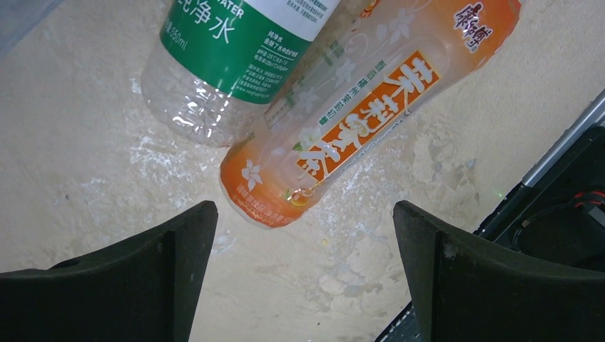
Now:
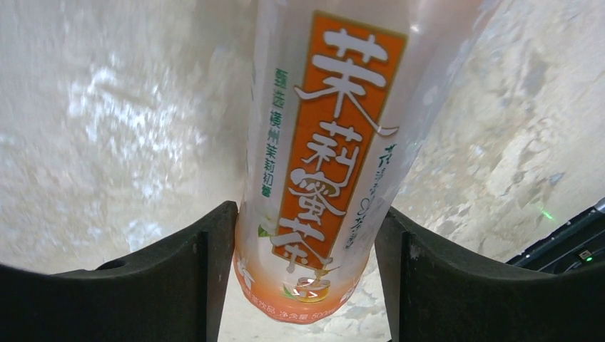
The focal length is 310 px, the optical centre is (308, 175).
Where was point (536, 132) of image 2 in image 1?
[433, 133]
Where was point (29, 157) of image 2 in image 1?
[114, 190]
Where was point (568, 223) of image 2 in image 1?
[505, 198]
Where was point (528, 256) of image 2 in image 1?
[484, 230]
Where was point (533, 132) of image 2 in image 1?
[429, 133]
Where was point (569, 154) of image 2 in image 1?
[471, 145]
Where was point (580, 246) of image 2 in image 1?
[519, 217]
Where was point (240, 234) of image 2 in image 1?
moved
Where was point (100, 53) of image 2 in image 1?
[145, 129]
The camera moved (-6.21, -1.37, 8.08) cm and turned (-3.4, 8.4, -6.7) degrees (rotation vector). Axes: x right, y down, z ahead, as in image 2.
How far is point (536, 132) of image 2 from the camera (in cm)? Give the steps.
Same point in image 1: (433, 133)
Lens distortion: small
Without the rotation = (433, 133) rotated by (3.4, -8.4, 6.7) degrees = (389, 128)
Disparity in x = 389 − 536 = -147 px
Pixels from centre = 389 − 308 = 81 px
Depth = (focal length × move right − pixels from centre × move ahead) / disparity = (310 × (-6.21) − 81 × 8.08) / (-147) = (-1925.1 − 654.48) / (-147) = -2579.58 / (-147) = 17.5 cm
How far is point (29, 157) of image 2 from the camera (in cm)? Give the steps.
Same point in image 1: (114, 190)
Lens distortion: small
Without the rotation = (114, 190) rotated by (3.4, -8.4, 6.7) degrees = (44, 144)
Disparity in x = 44 − 29 = 15 px
Pixels from centre = 44 − 308 = -264 px
Depth = (focal length × move right − pixels from centre × move ahead) / disparity = (310 × (-6.21) − (-264) × 8.08) / 15 = (-1925.1 − (-2133.12)) / 15 = 208.02 / 15 = 13.9 cm
